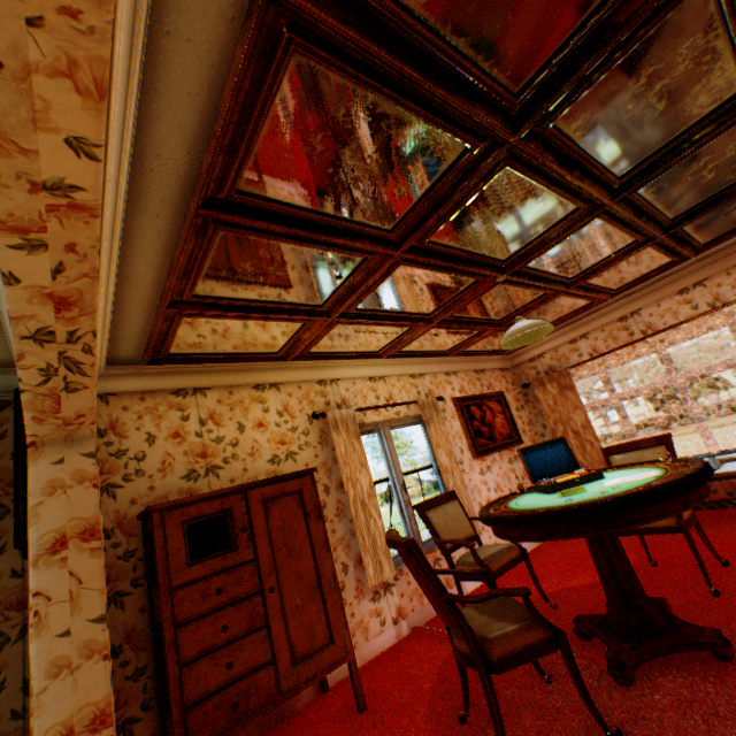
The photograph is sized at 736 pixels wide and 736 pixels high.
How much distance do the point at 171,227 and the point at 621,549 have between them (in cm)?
367

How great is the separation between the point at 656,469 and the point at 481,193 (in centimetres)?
238

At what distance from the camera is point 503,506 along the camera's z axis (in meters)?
3.06

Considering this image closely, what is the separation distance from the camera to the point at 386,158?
1932 millimetres

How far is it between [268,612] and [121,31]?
125 inches

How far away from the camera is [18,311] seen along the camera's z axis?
150 centimetres

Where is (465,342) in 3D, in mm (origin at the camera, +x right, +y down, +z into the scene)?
(1446, -385, 5477)

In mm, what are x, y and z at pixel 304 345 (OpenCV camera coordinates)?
(-671, -236, 3869)

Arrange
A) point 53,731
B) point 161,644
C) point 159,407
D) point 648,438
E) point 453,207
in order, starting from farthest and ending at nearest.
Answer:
point 648,438, point 159,407, point 161,644, point 453,207, point 53,731

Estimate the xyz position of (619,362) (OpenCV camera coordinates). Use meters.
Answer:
(4.14, -0.09, 6.07)

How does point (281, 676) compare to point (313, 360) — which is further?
point (313, 360)

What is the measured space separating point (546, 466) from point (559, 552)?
2.55 meters

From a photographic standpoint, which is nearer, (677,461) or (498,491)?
(677,461)

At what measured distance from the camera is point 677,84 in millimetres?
2002

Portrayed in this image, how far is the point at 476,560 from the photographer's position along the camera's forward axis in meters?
3.45

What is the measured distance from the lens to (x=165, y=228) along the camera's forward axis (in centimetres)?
199

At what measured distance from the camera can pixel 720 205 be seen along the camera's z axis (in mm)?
3490

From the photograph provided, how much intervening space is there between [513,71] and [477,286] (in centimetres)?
219

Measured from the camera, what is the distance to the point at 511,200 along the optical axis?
257 centimetres

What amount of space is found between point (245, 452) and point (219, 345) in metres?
1.11

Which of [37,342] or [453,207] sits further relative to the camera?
[453,207]

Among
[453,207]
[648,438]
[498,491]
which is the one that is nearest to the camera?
[453,207]

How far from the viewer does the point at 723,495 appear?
498cm
